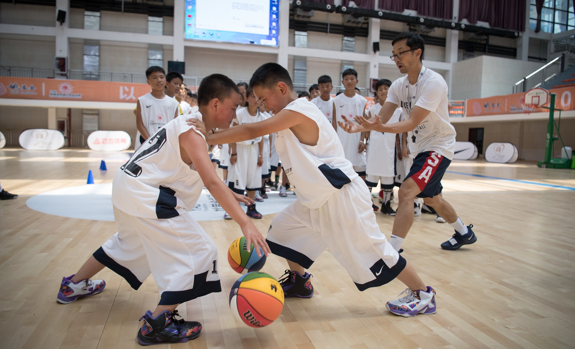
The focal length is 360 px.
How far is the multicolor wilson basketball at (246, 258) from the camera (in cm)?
234.0
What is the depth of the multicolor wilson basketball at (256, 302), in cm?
173.7
